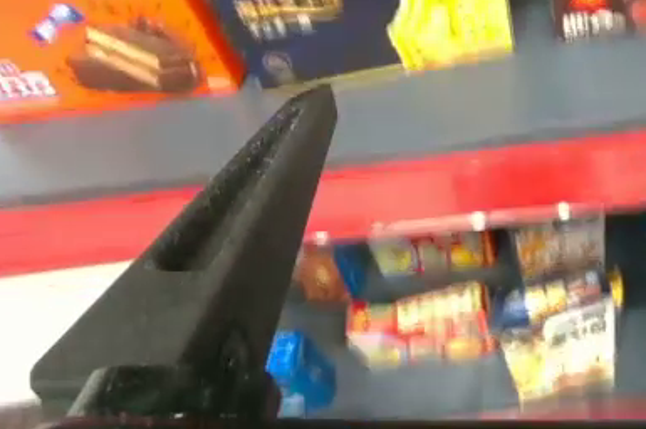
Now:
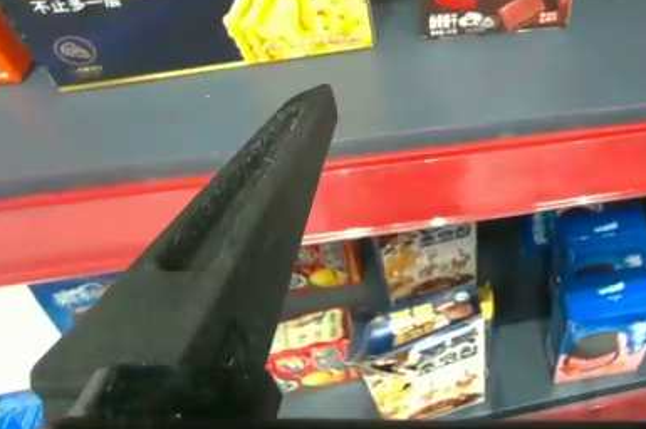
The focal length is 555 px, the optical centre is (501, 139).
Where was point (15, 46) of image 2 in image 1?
[235, 60]
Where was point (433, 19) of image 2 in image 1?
[567, 21]
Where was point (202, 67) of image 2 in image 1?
[368, 70]
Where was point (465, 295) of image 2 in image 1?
[594, 278]
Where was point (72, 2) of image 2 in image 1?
[276, 22]
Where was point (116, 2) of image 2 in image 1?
[307, 20]
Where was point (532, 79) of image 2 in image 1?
out of view
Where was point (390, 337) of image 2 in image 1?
[524, 312]
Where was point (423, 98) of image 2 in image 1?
[558, 94]
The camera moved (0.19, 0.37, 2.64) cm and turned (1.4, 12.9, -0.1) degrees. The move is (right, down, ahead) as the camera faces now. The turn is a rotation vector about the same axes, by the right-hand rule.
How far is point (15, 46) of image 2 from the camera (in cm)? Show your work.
Same point in image 1: (235, 60)
Lens distortion: small
Corrected for the turn = (235, 60) rotated by (-1.4, -12.9, 0.1) degrees = (61, 62)
Parallax in x = 61 - 15 = 46 px
Pixels from centre = 61 - 501 = -440 px
Depth = (focal length · move right - pixels from centre · move ahead) / parallax = (555 · 0.19 - (-440) · 2.64) / 46 = (105.45 - (-1161.6)) / 46 = 1267.05 / 46 = 27.5 cm
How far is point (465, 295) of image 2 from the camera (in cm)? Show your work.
Same point in image 1: (594, 278)
Lens distortion: small
Corrected for the turn = (594, 278) rotated by (-1.4, -12.9, 0.1) degrees = (468, 291)
Parallax in y = 291 - 295 = -4 px, too small to triangulate
Depth ≈ 49.3 cm
